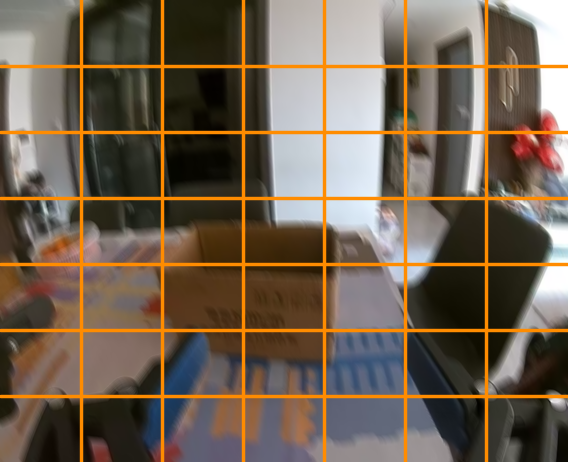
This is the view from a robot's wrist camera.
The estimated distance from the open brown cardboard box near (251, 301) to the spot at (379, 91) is 1.37 m.
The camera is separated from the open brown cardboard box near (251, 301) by 0.32 m.
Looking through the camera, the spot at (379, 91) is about 1.29 m away.
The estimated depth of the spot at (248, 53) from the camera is 1.41 m.
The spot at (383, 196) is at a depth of 3.66 m.
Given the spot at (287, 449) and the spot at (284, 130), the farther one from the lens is the spot at (284, 130).
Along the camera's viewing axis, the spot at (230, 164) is 1.82 m out.
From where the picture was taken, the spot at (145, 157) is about 1.70 m away.
